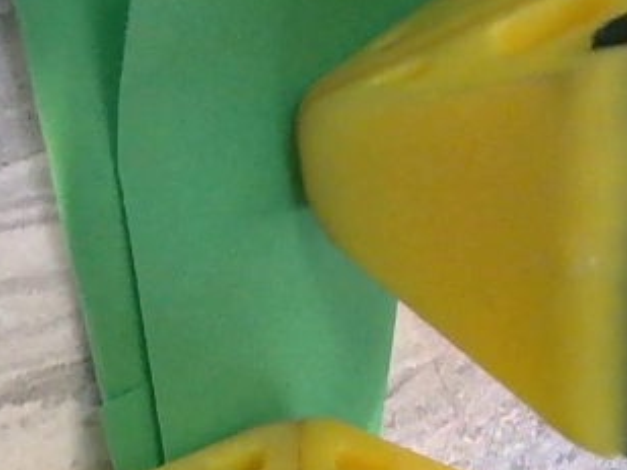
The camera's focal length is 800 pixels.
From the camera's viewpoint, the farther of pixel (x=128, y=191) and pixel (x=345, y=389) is pixel (x=345, y=389).
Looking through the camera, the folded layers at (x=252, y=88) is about 8.1 cm away.
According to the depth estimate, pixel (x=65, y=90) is 7.1 cm from the camera.
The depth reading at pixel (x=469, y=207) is 6.7 cm.
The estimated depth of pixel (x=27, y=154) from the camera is 7.1 cm.
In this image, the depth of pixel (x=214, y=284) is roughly 8.4 cm.
